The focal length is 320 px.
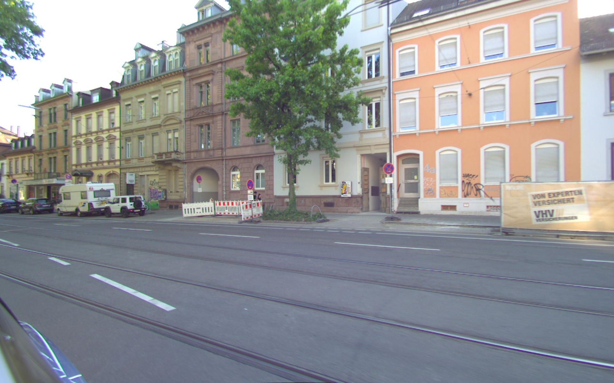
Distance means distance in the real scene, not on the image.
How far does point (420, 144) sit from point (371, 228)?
7225 millimetres

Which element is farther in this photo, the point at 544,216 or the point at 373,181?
the point at 373,181

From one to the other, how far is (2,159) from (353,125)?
61.6 meters

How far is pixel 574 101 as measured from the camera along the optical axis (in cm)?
1576

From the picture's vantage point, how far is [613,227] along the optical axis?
10462mm

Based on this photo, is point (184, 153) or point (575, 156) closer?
point (575, 156)

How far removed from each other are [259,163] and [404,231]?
1477cm

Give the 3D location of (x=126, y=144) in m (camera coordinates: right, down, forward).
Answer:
(-19.20, -4.92, 34.94)

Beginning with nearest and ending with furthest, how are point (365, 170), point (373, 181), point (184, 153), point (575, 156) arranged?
point (575, 156)
point (365, 170)
point (373, 181)
point (184, 153)

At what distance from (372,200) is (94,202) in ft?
75.1

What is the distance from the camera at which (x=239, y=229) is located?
15274mm

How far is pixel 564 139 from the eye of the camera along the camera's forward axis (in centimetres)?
1592

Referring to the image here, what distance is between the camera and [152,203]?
107 ft

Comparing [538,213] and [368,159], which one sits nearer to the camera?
[538,213]

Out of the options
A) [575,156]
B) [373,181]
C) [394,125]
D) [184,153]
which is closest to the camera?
[575,156]

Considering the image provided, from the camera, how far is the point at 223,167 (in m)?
27.5

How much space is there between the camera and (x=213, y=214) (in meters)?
23.0

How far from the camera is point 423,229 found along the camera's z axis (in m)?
14.1

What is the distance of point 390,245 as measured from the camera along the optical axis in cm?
943

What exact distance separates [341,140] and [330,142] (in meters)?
3.55

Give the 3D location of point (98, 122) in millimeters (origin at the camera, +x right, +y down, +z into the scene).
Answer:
(-24164, -7922, 37927)

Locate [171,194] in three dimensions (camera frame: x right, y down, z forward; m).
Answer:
(-12.53, 0.36, 30.67)

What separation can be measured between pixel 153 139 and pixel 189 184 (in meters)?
7.20
